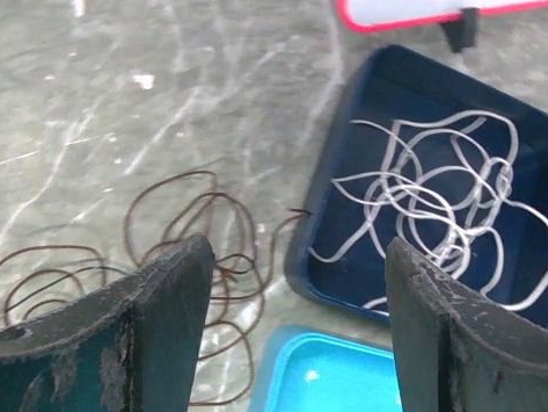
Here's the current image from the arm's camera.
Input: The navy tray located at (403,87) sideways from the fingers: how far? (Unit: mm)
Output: 73 millimetres to the right
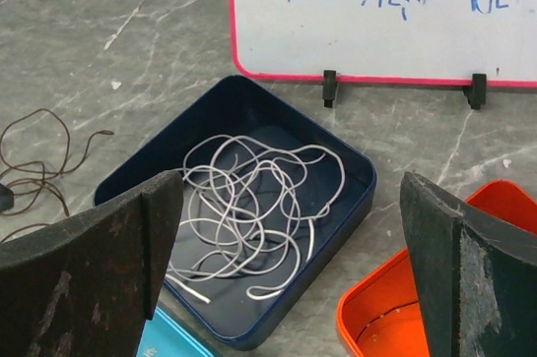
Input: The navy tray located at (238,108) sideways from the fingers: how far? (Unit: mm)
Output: 68 millimetres to the left
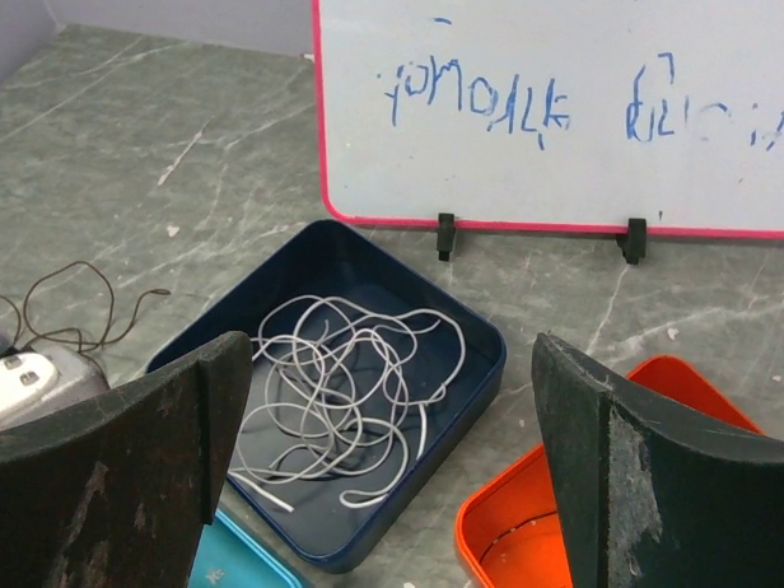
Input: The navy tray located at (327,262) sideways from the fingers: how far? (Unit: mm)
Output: 66 millimetres to the left
